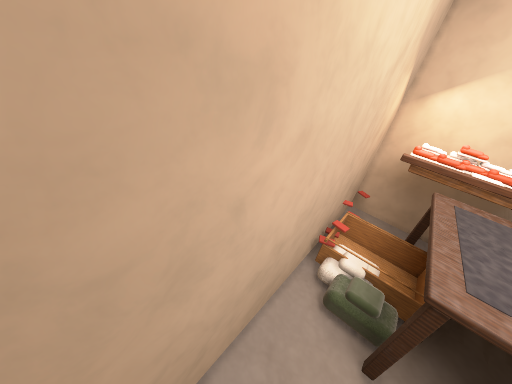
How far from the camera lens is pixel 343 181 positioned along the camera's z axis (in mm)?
1624

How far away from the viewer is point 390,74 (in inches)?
47.93

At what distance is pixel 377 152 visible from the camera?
7.950ft

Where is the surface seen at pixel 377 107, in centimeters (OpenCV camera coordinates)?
(78.2, -54.4, 135.3)

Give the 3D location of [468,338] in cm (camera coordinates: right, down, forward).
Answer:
(150.7, 103.9, 149.2)

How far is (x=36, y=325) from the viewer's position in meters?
0.292

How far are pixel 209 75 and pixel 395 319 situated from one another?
170.0cm

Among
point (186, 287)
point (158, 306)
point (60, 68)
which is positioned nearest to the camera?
point (60, 68)

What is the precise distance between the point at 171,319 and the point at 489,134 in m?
2.738

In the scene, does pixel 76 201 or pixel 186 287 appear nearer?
pixel 76 201

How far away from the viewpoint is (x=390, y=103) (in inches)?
65.16

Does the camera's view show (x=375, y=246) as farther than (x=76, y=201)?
Yes

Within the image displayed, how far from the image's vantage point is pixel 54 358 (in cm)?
33.9

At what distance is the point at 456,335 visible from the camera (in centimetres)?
149.5

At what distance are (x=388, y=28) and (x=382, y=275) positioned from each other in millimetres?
1774

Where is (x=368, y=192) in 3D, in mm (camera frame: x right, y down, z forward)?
(1401, 6, 2620)

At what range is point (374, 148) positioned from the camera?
212.8cm

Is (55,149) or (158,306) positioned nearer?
(55,149)

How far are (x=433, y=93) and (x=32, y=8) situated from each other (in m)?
2.706

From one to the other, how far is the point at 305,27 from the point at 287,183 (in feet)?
1.475

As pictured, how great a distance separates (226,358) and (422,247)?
7.600ft

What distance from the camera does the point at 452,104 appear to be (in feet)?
6.318

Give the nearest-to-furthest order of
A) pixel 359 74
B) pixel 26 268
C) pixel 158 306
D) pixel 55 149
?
pixel 55 149, pixel 26 268, pixel 158 306, pixel 359 74
